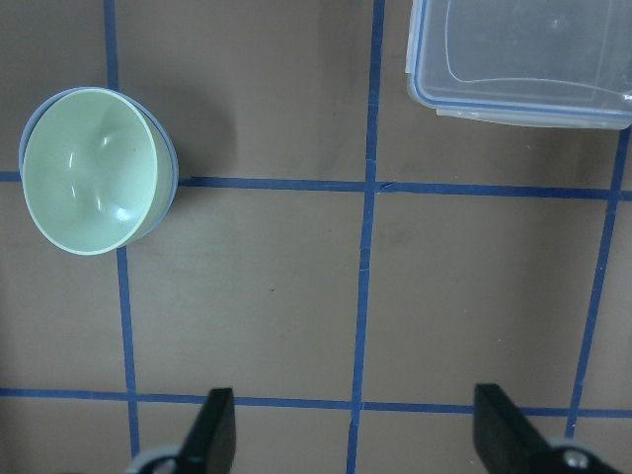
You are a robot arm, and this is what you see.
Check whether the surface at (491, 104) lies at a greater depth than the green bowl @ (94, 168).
No

